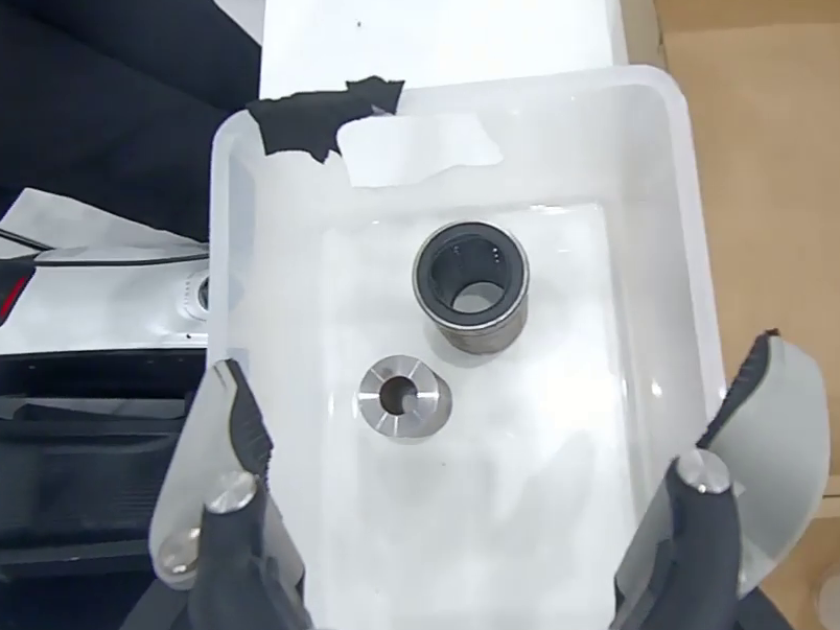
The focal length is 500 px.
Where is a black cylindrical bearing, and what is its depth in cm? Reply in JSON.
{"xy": [469, 275], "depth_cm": 27.0}
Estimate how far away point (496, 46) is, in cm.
31.6
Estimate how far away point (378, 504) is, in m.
0.270
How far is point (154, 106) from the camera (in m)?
0.469
